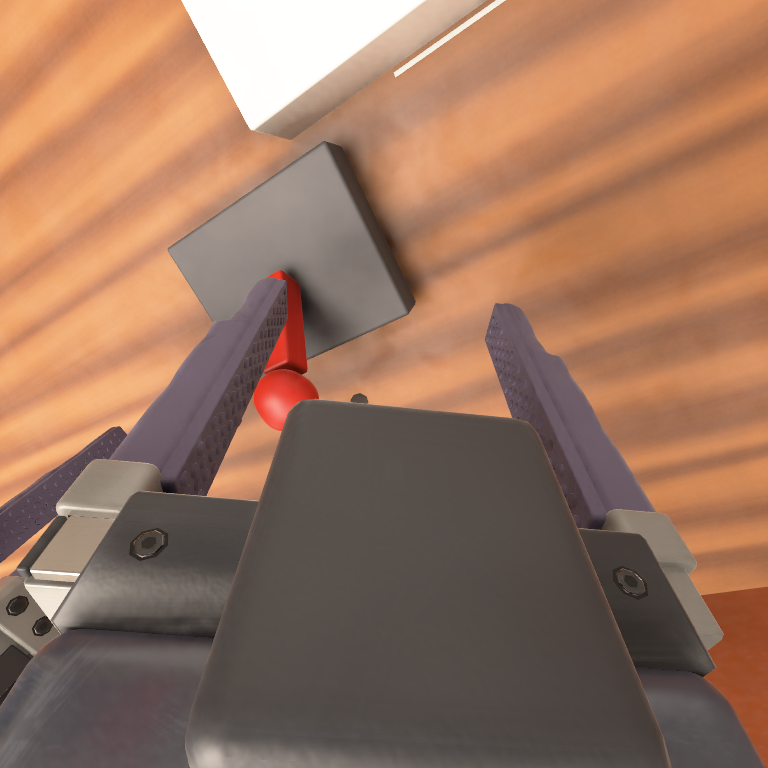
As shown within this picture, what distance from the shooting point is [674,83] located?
6.88 inches

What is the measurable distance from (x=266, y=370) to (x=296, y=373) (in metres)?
0.016

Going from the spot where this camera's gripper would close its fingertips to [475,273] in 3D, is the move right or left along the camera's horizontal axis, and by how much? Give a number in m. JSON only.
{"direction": "right", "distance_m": 0.047}

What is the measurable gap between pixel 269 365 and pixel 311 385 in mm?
22

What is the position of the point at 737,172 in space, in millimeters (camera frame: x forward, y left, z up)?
(182, -155, 92)

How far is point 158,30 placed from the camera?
0.690 feet

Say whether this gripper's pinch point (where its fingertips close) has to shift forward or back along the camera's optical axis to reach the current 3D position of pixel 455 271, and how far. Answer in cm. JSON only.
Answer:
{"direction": "forward", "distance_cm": 6.0}

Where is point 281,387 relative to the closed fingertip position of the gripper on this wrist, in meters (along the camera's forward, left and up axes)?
(0.013, 0.046, -0.031)

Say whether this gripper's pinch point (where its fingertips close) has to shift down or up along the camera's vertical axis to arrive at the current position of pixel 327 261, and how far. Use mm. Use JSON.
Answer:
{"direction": "up", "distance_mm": 34}

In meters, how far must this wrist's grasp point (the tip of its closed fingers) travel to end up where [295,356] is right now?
0.054

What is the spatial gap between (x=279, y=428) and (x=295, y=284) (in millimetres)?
79

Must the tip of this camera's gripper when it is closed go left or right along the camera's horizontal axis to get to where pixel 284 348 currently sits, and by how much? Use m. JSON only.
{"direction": "left", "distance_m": 0.048}

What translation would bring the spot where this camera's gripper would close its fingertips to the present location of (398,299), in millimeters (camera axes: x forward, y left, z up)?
(48, -5, 14)

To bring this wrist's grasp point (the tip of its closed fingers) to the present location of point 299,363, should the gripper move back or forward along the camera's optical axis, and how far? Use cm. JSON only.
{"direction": "forward", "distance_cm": 2.9}

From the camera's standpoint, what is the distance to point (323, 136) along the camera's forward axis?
0.700 feet

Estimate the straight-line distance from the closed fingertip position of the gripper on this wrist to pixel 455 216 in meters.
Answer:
0.083

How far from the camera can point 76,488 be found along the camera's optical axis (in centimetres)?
7.1

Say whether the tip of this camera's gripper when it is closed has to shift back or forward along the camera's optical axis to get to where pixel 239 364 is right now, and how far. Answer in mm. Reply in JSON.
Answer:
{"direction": "back", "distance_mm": 55}

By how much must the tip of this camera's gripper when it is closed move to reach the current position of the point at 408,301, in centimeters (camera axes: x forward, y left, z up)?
(5.6, -1.1, 1.5)

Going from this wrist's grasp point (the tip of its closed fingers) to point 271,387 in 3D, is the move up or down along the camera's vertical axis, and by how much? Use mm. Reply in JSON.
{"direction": "down", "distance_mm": 31}
